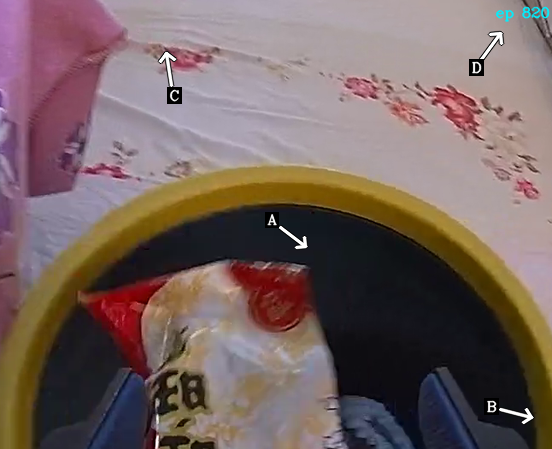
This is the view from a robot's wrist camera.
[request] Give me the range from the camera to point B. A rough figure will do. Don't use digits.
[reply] Twenty centimetres
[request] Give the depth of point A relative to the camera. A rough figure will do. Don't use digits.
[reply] Twenty-six centimetres
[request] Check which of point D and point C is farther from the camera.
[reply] Point D
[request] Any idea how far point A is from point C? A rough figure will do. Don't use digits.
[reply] Ninety-five centimetres
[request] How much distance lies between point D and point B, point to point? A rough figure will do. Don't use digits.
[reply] One hundred forty-two centimetres
